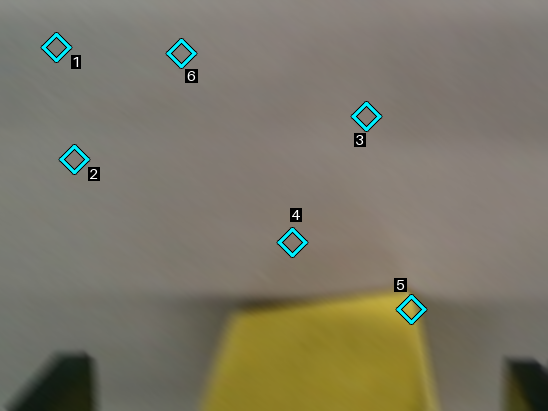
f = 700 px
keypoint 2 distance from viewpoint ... 18.0 cm
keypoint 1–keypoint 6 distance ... 3.0 cm
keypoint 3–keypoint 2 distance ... 7.4 cm
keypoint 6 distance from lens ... 16.5 cm
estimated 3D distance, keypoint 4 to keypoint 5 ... 3.4 cm
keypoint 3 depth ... 16.5 cm
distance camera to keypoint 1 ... 16.9 cm
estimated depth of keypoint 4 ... 18.2 cm
